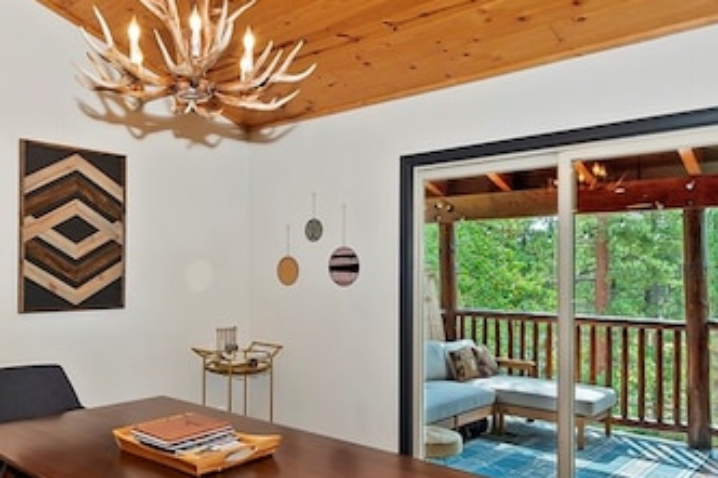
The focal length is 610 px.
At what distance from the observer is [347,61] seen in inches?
137

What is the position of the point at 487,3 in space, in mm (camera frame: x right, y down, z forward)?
(553, -1033, 2823)

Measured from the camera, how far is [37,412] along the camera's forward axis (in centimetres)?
277

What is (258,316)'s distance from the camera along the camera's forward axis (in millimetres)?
4473

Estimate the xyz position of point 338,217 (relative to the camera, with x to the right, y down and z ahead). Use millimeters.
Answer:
(-151, -134, 4043)

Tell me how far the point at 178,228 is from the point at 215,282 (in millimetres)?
488

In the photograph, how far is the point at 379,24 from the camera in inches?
122

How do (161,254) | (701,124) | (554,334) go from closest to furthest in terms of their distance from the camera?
1. (701,124)
2. (554,334)
3. (161,254)

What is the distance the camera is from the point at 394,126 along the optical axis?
3810mm

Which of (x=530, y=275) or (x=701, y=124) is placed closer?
(x=701, y=124)

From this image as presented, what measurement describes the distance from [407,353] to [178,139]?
206 centimetres

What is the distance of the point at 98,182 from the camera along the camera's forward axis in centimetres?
357

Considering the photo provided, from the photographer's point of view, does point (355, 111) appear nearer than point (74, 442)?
No

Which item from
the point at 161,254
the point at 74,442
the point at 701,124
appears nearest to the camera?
the point at 74,442

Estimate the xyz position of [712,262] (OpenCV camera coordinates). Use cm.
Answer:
(161, 12, 295)

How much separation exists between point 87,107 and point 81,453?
2.24 m

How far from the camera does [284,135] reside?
4367mm

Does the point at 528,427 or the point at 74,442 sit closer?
the point at 74,442

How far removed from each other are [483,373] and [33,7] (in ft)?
10.8

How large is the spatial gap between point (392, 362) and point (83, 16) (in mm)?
2704

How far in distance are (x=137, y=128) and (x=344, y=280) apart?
1640 mm

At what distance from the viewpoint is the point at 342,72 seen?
360 cm

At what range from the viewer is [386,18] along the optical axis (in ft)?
9.98
